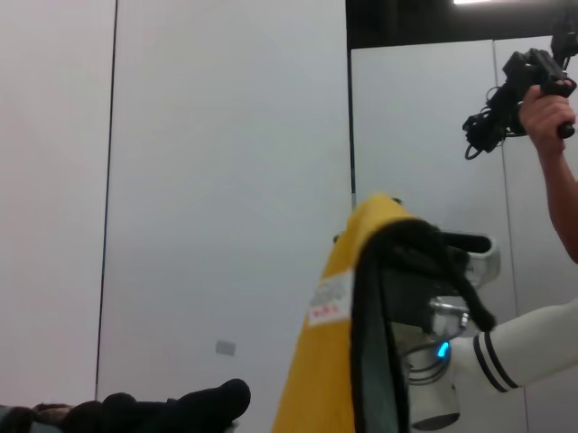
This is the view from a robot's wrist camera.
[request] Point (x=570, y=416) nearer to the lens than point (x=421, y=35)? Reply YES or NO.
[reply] YES.
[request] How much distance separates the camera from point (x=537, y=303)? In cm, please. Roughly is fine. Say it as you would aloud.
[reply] One hundred forty-three centimetres.
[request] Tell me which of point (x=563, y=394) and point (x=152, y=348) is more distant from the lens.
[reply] Point (x=563, y=394).
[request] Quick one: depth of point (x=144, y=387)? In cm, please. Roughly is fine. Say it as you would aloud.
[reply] Eighty-four centimetres.
